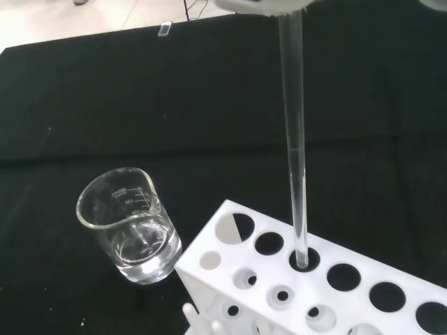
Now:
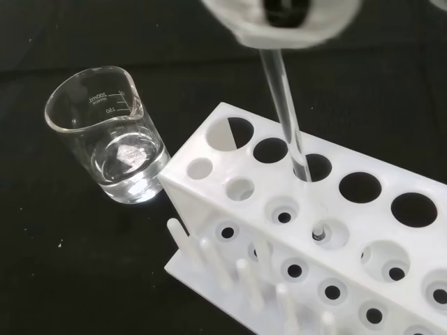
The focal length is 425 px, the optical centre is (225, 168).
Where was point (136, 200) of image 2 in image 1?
[150, 281]
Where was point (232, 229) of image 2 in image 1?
[237, 308]
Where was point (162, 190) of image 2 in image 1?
[174, 272]
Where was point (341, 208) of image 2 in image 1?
[329, 295]
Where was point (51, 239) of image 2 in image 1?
[73, 318]
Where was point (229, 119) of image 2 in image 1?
[233, 215]
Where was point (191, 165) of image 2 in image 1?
[202, 256]
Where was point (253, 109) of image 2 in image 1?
[251, 194]
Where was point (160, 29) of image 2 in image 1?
[168, 120]
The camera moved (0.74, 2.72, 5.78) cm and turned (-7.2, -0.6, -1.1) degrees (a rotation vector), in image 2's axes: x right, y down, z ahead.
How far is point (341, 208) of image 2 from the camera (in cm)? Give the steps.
In image 1: (329, 295)
Lens distortion: small
With the camera's turn undone = (329, 295) rotated by (7.2, 0.6, 1.1) degrees = (329, 241)
Shift in y = 241 − 208 = 33 px
Pixels from centre = 241 − 168 = 73 px
Depth = (focal length × move down − pixels from centre × move ahead) ÷ shift = (425 × 2.72 − 73 × 5.78) ÷ 33 = (1156 − 421.94) ÷ 33 = 734.06 ÷ 33 = 22.2 cm
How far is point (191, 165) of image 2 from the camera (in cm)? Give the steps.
In image 1: (202, 256)
Lens distortion: small
With the camera's turn undone = (202, 256) rotated by (7.2, 0.6, 1.1) degrees = (206, 201)
Shift in y = 201 − 165 = 36 px
Pixels from centre = 201 − 168 = 33 px
Depth = (focal length × move down − pixels from centre × move ahead) ÷ shift = (425 × 2.72 − 33 × 5.78) ÷ 36 = (1156 − 190.74) ÷ 36 = 965.26 ÷ 36 = 26.8 cm
